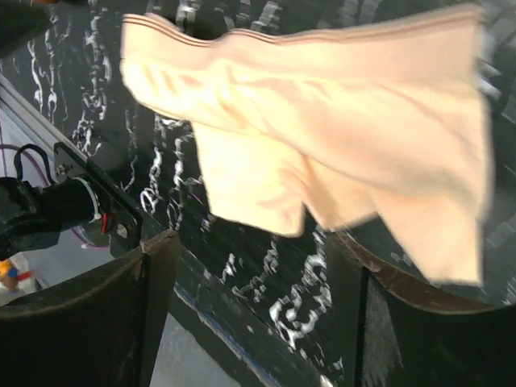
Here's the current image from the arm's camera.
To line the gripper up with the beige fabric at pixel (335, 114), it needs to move 5.0 cm right.
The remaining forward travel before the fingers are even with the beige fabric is 9.3 cm.
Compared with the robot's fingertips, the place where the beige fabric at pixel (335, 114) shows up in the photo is higher.
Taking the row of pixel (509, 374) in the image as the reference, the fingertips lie above it.
